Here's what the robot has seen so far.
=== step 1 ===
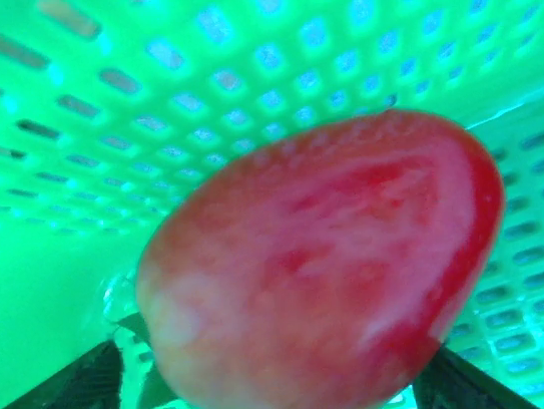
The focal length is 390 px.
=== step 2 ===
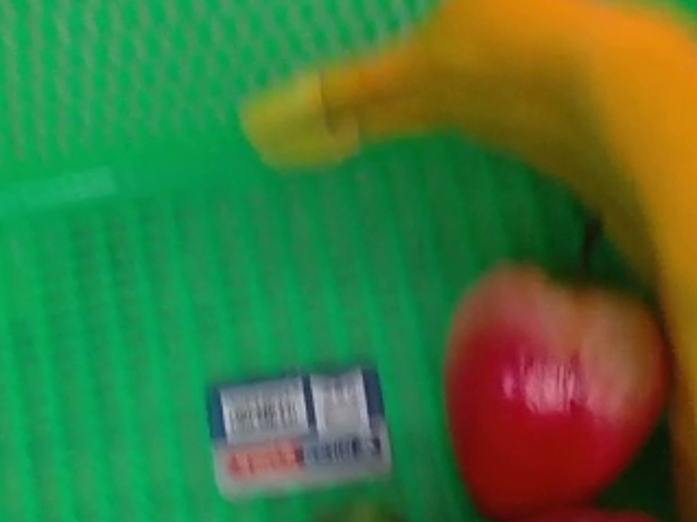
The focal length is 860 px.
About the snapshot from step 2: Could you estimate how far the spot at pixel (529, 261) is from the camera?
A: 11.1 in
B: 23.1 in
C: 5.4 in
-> A
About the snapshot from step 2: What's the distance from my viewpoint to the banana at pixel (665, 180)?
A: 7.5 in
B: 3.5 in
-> A
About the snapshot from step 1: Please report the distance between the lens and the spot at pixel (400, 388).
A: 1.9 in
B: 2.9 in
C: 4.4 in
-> B
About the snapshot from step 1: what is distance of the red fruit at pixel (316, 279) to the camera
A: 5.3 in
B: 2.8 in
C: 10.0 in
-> B
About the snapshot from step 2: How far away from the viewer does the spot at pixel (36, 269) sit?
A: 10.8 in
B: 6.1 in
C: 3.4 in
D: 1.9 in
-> A
